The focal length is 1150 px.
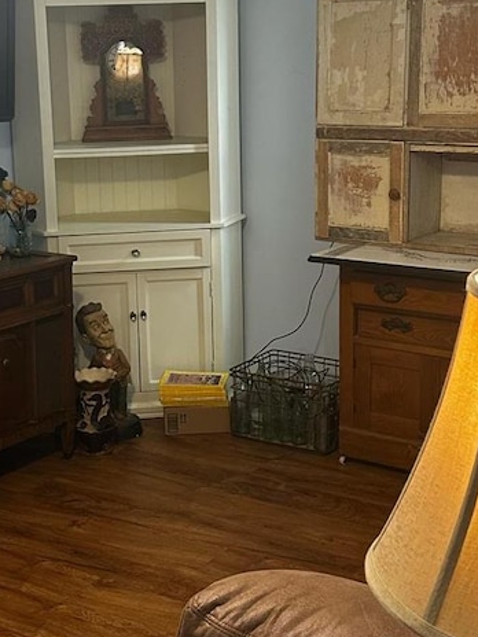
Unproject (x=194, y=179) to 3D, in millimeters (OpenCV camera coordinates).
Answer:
(-191, -596, 4898)

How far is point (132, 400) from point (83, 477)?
640 mm

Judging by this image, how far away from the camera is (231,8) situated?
4530mm

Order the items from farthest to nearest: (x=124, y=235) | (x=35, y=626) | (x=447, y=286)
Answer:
(x=124, y=235) > (x=447, y=286) > (x=35, y=626)

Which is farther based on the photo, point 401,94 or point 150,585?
point 401,94

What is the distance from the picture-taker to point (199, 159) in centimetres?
486

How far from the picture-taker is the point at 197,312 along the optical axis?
4620mm

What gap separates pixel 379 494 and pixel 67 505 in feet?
3.39

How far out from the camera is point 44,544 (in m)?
3.49

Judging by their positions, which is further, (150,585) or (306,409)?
(306,409)

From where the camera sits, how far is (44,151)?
4408 mm

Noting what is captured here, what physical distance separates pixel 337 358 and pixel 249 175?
0.84 meters

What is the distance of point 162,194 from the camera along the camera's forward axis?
194 inches

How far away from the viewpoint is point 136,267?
14.8ft

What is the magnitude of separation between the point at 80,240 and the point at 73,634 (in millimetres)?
1868

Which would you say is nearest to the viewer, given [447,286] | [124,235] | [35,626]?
[35,626]

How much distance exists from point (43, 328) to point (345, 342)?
1070 mm

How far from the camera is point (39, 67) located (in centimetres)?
434

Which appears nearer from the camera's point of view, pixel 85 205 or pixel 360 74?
pixel 360 74

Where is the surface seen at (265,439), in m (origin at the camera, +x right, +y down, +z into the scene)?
(0.10, 0.46, 4.38)

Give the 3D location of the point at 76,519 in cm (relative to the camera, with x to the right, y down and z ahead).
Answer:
(-52, 64, 368)

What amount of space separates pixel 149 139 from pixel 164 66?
357 mm

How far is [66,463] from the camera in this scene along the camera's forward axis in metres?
4.18
